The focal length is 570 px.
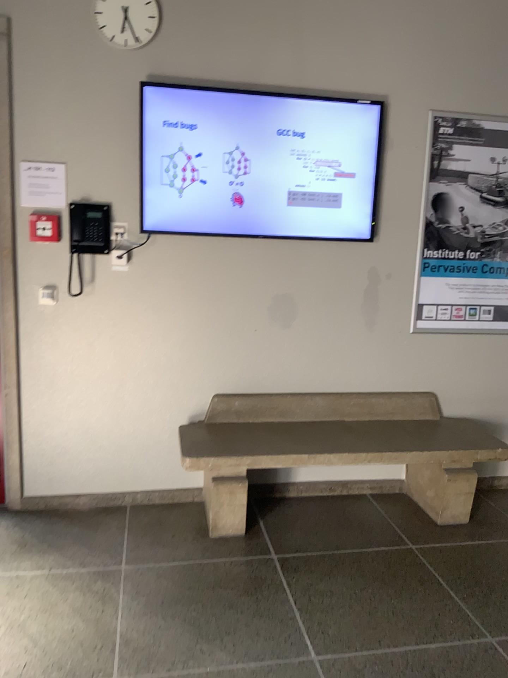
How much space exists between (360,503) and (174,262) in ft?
5.56

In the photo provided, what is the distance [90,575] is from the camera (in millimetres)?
2473

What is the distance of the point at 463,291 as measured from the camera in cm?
333

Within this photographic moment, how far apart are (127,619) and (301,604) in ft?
2.27

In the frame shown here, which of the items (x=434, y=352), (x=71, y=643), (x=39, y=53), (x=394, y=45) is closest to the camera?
(x=71, y=643)

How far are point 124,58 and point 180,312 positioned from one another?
129cm

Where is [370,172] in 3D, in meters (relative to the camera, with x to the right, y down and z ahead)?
(0.63, -0.90, 3.10)

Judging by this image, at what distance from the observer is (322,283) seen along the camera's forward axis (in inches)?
125

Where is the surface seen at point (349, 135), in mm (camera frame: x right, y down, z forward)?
(499, -1069, 3016)

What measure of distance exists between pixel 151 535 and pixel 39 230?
1618 millimetres

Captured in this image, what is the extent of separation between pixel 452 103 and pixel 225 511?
8.19 ft

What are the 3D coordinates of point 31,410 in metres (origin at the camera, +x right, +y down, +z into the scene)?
(-1.17, 0.39, 2.99)

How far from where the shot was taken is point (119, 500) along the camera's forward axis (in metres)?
3.15

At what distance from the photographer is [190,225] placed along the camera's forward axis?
2.93 m

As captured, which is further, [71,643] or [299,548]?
[299,548]

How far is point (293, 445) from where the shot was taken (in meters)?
2.85

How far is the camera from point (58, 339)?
2963 mm

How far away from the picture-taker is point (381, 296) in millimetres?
3246

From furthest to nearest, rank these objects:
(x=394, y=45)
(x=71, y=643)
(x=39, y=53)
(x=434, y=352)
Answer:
(x=434, y=352) > (x=394, y=45) > (x=39, y=53) > (x=71, y=643)

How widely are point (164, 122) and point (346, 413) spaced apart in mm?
1815

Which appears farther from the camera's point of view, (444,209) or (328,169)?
(444,209)

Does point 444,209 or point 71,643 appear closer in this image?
point 71,643

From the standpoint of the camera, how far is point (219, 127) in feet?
9.46
